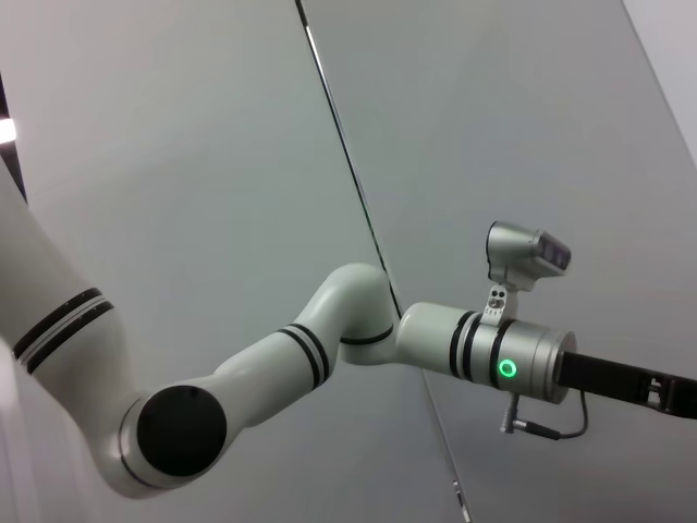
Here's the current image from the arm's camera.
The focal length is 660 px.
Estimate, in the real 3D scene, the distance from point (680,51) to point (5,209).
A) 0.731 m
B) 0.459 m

A)

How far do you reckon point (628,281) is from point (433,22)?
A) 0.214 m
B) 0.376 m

B)

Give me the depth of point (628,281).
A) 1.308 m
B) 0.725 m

B)

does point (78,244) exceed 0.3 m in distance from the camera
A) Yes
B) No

A)

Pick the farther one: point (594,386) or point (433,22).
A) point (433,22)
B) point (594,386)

A)

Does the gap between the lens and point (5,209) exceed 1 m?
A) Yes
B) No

B)

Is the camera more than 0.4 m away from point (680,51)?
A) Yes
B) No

A)

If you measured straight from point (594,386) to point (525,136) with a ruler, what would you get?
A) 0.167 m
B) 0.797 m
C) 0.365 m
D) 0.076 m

C)

